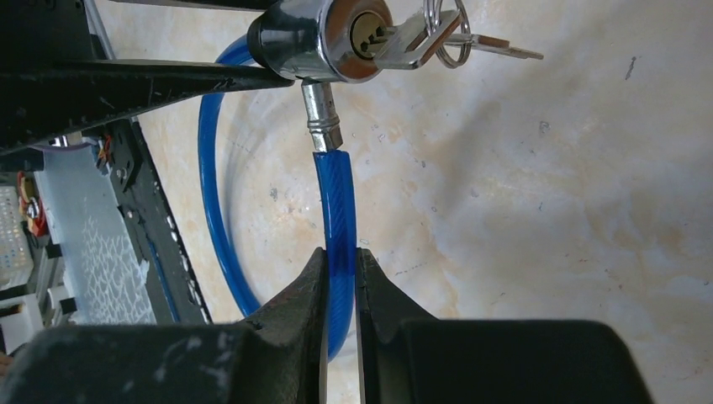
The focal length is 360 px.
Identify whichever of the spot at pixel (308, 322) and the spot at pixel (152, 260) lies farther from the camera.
spot at pixel (152, 260)
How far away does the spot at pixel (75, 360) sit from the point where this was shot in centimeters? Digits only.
3.1
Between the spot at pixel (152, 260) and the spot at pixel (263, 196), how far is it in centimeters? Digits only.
23.0
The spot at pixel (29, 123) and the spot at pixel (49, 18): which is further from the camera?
spot at pixel (49, 18)
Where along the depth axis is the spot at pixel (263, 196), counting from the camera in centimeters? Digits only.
26.6
